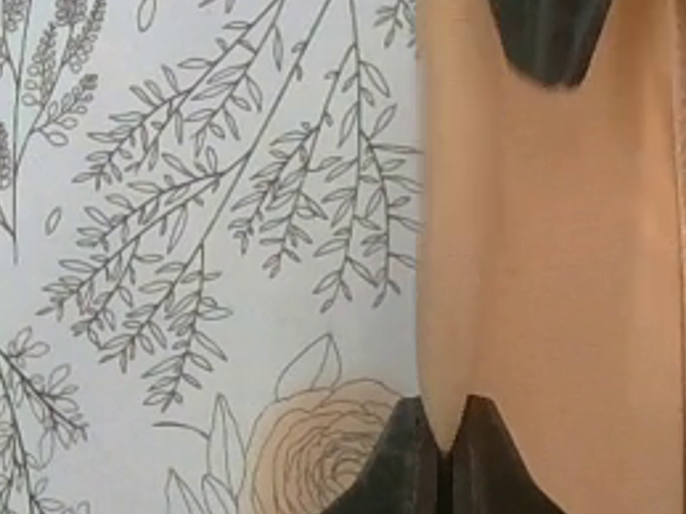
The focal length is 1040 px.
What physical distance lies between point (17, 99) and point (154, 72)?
3.3 centimetres

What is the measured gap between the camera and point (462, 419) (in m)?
0.13

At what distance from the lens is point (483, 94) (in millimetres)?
169

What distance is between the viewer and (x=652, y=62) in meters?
0.17

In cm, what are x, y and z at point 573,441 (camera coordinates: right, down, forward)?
(3.8, 3.0, 16.7)

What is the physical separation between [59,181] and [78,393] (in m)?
0.04

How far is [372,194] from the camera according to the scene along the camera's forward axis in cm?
20.0

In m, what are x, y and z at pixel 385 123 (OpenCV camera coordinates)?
(0.008, -0.026, 0.202)

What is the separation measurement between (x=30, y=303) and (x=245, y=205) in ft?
0.17

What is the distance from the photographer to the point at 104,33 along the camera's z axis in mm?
227

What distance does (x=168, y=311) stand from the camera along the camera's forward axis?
0.691ft

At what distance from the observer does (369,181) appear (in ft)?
0.66

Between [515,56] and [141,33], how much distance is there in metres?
0.13

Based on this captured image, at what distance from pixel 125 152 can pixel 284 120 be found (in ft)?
0.12

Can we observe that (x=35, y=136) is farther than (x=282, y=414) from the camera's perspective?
Yes

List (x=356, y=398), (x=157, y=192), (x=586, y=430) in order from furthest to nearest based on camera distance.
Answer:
(x=157, y=192) → (x=356, y=398) → (x=586, y=430)

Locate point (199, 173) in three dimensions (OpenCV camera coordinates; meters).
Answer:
(-0.028, -0.017, 0.214)

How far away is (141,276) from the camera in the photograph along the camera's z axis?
0.21m

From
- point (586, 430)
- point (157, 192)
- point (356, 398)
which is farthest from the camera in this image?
point (157, 192)

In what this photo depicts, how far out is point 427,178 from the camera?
184mm

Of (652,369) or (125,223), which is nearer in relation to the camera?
(652,369)

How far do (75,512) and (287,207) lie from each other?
0.240ft

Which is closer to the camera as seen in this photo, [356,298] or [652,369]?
[652,369]
